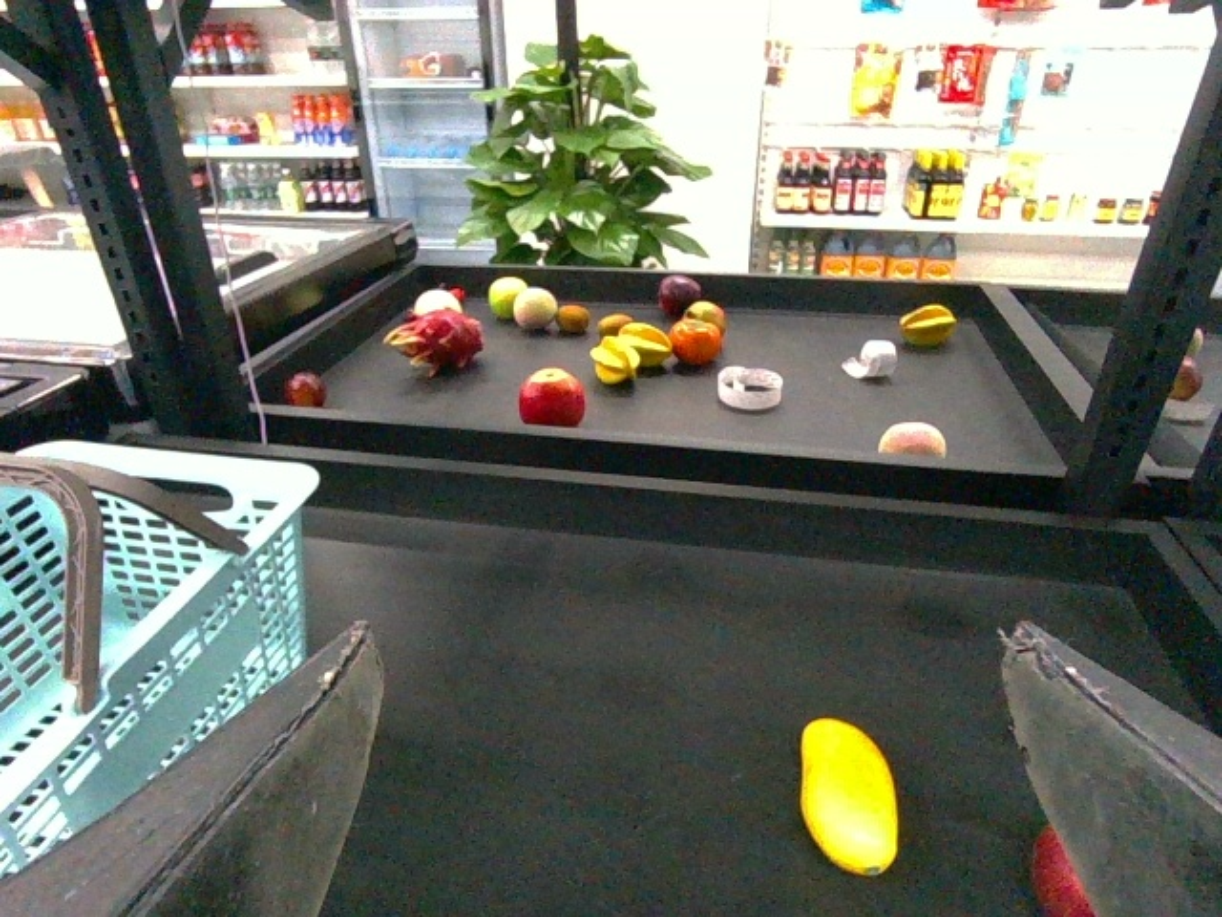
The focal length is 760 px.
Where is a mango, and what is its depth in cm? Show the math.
Pixel: (850, 793)
Opposite edges: (848, 723), (848, 872)
Size in pixels = 872 - 723 = 149 px
Physical size ≈ 10.6 cm
Depth = focal length × physical size / size in pixels = 760 × 10.6 / 149 = 54.1 cm
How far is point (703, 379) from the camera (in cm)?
121.4
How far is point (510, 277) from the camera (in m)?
1.569
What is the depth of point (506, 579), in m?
0.791
